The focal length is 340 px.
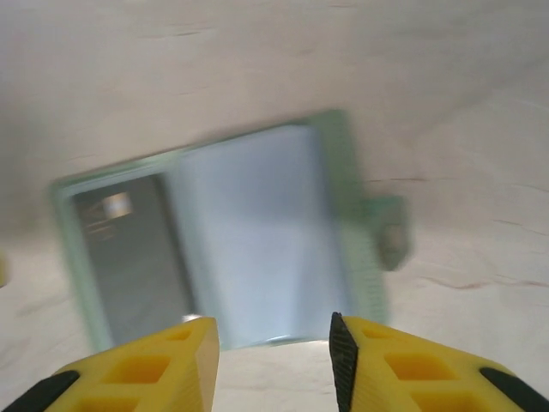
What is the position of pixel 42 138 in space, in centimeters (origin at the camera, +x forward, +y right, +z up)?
(17.7, -12.1, 3.6)

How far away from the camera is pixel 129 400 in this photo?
2.21 inches

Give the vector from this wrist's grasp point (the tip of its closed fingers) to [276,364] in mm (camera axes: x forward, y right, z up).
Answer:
(78, 2, -45)

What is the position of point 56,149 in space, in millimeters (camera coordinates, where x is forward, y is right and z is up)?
(177, -113, 30)

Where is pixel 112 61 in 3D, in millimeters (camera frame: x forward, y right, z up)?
(165, -78, 72)

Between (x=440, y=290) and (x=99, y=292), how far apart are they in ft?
0.565

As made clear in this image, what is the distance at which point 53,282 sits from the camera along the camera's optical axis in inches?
7.39

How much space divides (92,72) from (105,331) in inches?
5.38

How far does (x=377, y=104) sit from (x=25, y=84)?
17.9cm

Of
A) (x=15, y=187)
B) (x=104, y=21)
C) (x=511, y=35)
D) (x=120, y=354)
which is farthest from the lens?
(x=15, y=187)

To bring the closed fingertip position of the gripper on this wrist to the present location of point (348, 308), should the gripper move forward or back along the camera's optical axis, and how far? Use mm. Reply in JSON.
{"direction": "forward", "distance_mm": 68}

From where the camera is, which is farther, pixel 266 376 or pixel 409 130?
pixel 266 376

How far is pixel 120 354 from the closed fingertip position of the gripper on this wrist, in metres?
0.040

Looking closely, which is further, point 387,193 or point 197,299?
point 197,299

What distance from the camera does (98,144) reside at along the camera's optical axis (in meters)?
0.172

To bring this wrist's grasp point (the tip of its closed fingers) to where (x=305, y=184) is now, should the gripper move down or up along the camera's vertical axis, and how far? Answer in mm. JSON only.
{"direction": "up", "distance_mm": 46}

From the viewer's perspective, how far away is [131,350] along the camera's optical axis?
0.070 metres

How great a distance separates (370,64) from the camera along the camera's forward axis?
14.5 centimetres

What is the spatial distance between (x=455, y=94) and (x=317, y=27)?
0.066 metres

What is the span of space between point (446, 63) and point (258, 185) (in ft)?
0.315

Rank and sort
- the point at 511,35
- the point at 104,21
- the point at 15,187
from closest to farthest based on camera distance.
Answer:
the point at 511,35, the point at 104,21, the point at 15,187

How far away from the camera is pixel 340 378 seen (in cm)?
8.4

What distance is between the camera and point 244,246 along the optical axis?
6.53 inches

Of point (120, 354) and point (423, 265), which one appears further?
point (423, 265)

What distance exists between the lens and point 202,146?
6.41 inches

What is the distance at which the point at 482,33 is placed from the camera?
13.7 centimetres

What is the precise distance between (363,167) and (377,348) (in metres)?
0.096
